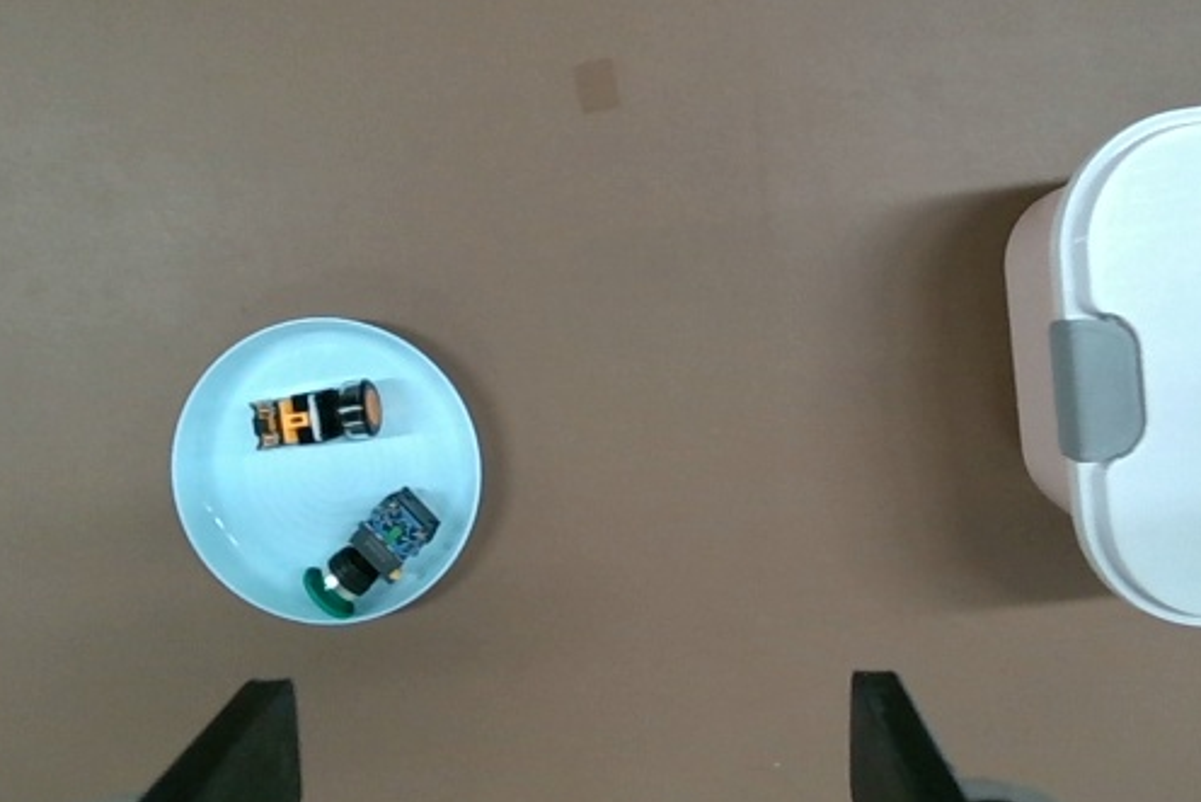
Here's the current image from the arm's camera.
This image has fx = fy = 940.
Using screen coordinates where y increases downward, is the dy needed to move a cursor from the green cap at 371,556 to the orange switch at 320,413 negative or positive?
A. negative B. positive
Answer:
A. negative
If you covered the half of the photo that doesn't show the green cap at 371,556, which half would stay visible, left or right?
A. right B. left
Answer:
B. left
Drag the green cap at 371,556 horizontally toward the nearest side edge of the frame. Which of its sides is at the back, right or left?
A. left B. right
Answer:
B. right
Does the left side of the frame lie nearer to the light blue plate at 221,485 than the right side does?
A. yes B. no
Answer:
A. yes
